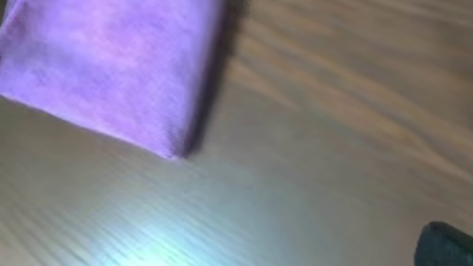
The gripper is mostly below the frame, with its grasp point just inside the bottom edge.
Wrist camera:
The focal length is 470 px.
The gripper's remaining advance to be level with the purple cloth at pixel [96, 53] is 21.2cm.
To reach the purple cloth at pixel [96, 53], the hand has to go left.
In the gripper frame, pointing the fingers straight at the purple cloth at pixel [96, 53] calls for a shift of 5.6cm to the left and 3.0cm down.
